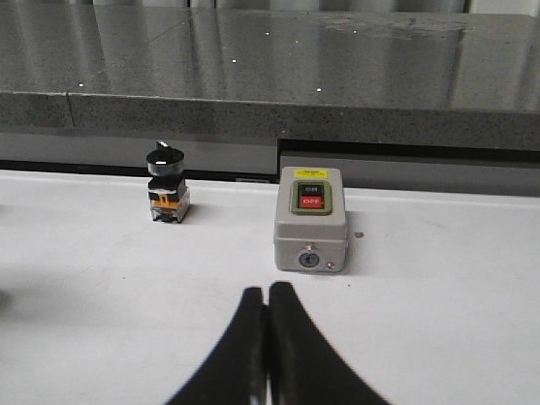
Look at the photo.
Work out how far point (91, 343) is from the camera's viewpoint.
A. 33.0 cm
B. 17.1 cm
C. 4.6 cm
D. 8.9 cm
A.
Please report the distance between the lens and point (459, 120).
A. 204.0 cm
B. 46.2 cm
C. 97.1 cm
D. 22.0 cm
B.
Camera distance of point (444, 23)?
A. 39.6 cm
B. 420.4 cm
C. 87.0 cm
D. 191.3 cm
C.
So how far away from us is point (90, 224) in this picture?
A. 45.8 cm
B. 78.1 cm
A.
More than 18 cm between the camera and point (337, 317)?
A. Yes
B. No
A.
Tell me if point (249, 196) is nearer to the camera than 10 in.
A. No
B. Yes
A.
